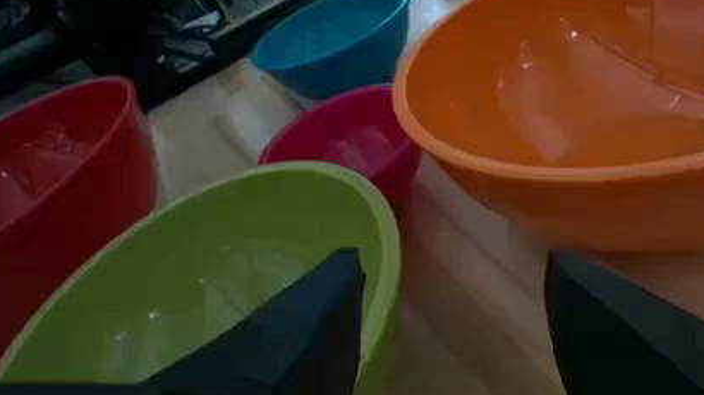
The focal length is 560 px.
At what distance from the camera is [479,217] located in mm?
316

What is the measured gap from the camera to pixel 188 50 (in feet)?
2.366

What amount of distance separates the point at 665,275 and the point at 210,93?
1.827 feet

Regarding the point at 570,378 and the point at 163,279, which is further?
the point at 163,279

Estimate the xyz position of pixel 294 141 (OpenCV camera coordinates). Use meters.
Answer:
(-0.041, -0.041, 0.406)

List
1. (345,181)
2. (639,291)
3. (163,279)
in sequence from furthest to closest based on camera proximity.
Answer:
1. (163,279)
2. (345,181)
3. (639,291)

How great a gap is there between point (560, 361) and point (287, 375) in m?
0.055

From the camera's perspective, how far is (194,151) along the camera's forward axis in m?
0.558

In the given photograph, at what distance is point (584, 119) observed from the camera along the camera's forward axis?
0.315 meters

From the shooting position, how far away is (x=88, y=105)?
443 millimetres

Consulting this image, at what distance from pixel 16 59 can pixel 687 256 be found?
79.5cm

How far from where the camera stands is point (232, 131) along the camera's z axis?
1.828 feet

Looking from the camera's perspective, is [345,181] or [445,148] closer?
[445,148]

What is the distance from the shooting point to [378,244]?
22.2 cm

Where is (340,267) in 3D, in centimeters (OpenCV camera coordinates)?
(-0.2, 1.2, 9.6)

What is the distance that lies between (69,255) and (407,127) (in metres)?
0.185

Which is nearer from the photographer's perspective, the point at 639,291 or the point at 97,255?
the point at 639,291

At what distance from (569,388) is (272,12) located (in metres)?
0.726

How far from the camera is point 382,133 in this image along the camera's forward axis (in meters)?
0.379

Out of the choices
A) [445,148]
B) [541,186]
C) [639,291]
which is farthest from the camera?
[445,148]

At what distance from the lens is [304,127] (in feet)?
1.345

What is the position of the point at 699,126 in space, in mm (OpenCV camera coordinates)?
(187, -38, 281)

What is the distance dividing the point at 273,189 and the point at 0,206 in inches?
10.60
